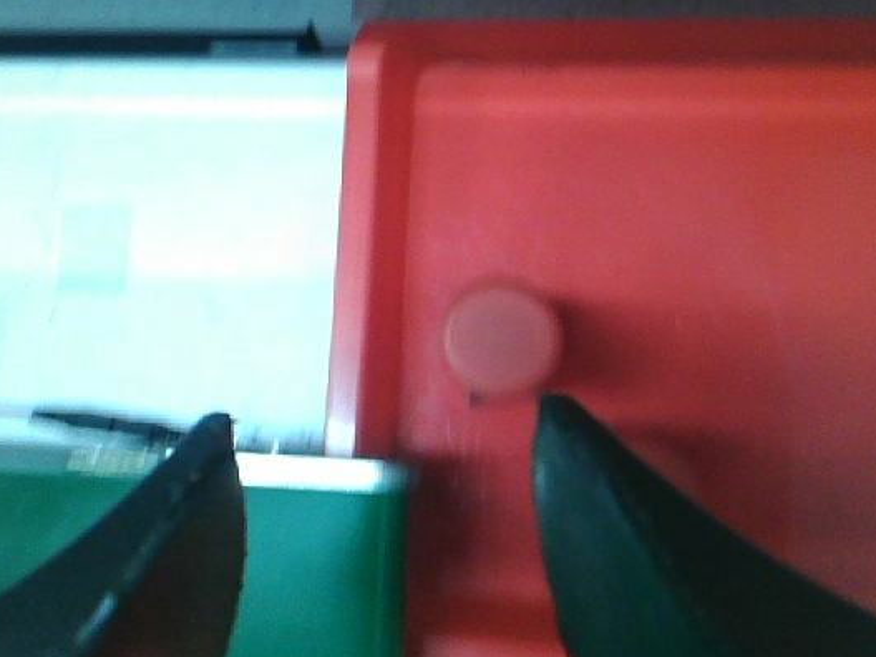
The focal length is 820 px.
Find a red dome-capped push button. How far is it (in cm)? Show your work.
Pixel: (503, 330)
Endpoints: (445, 340), (561, 340)
Span in the image = 561 - 445 = 116 px
Actual span ~ 3.4 cm
Depth = focal length * actual span / span in the image = 820 * 3.4 / 116 = 24.0 cm
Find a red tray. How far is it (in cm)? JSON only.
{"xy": [699, 184], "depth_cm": 32.1}
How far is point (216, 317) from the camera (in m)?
0.335
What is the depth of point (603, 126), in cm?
33.0
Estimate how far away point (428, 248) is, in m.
0.328
